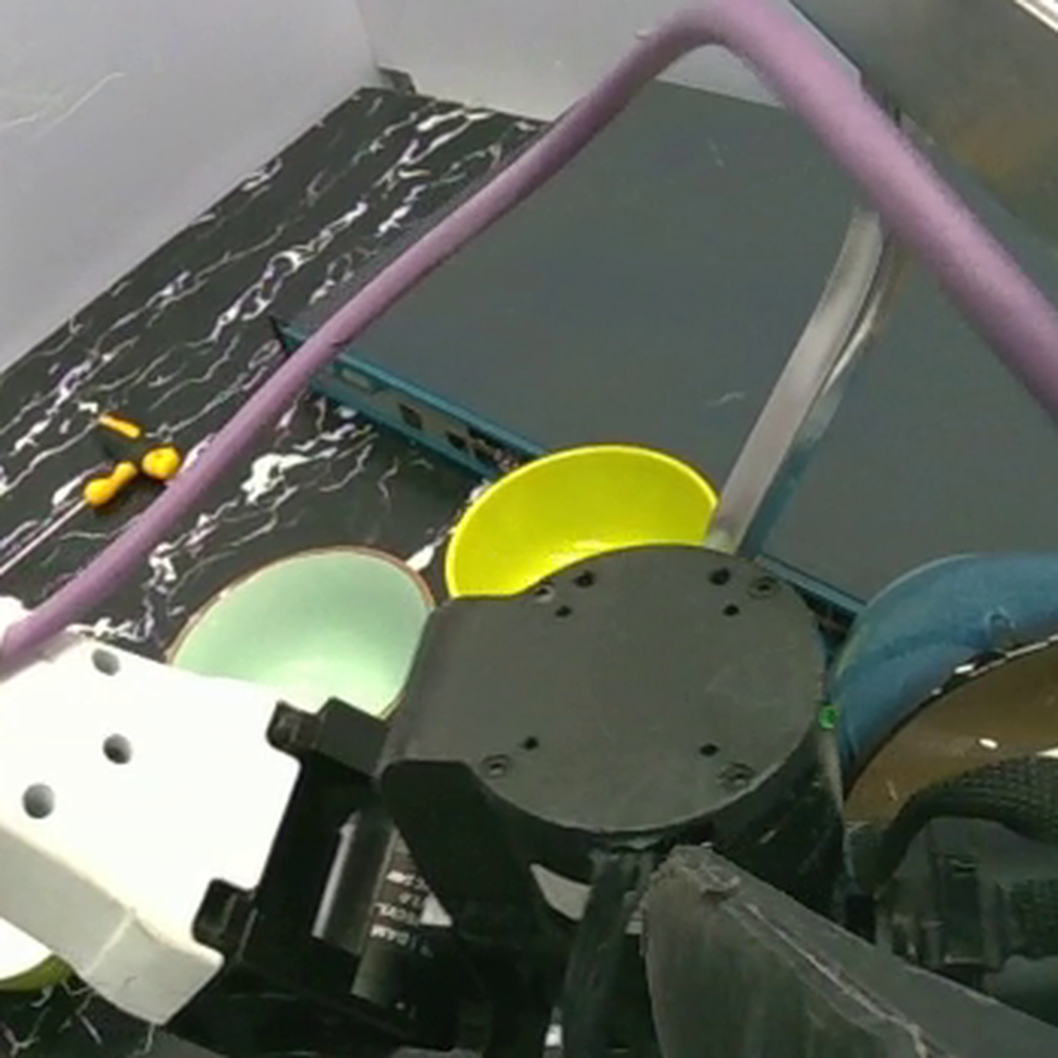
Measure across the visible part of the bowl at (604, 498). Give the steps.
Real span ≈ 10.9 cm
Edge pixels: (445, 547), (700, 478)
Span in the image = √((700 − 445)² + (547 − 478)²) = 264 px
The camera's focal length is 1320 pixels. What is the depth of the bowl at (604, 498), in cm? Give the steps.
Depth = focal length × real span ÷ span in the image = 1320 × 10.9 ÷ 264 = 54.5 cm
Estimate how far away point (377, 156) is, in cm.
93.1
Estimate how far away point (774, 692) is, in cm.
18.9
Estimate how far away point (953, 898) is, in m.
0.23
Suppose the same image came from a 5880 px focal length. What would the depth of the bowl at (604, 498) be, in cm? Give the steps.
Depth = focal length × real span ÷ span in the image = 5880 × 10.9 ÷ 264 = 242.8 cm
